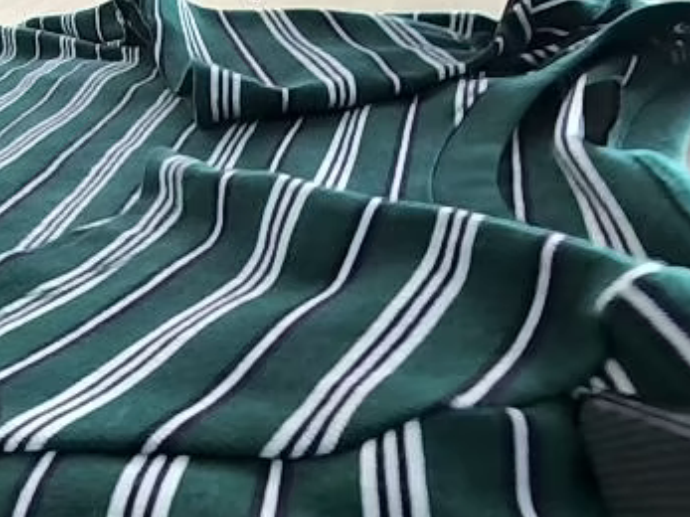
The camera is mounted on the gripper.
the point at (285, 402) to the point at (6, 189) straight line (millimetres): 140
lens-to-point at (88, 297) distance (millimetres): 138
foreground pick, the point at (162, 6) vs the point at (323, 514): point at (323, 514)
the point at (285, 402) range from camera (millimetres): 108
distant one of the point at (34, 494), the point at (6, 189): point at (6, 189)
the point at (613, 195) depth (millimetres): 149
